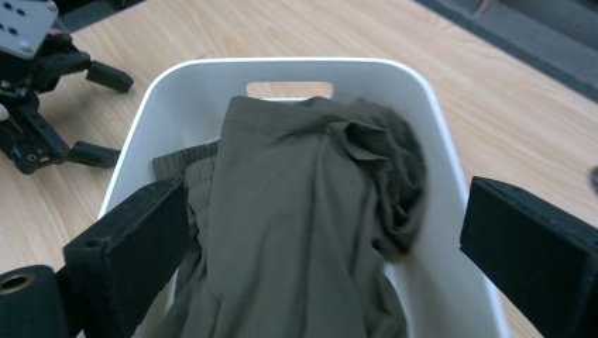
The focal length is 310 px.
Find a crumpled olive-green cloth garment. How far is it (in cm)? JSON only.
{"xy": [296, 211], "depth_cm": 19.4}
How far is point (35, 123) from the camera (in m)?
0.231
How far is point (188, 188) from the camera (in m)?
0.217
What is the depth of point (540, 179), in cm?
28.3
